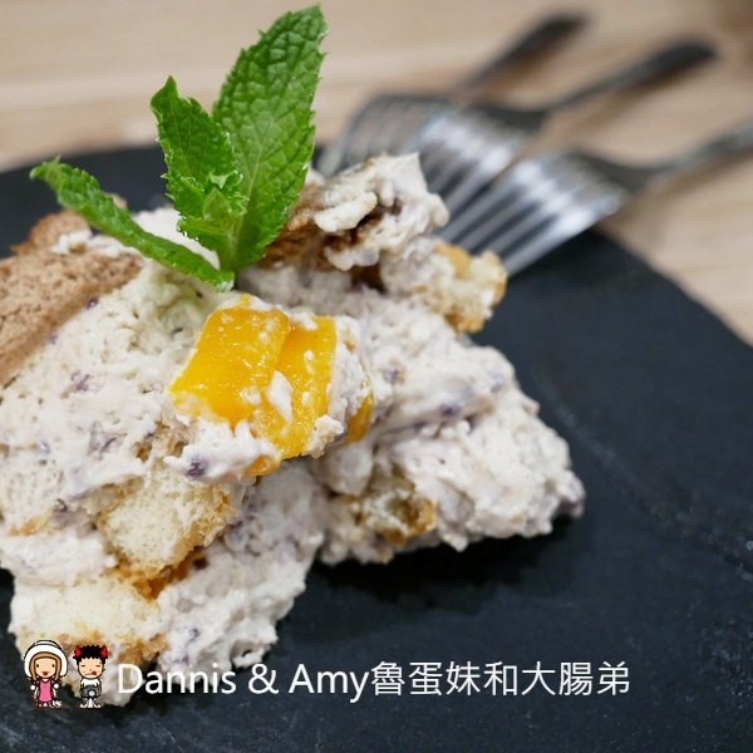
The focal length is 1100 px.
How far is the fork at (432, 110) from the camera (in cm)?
35.2
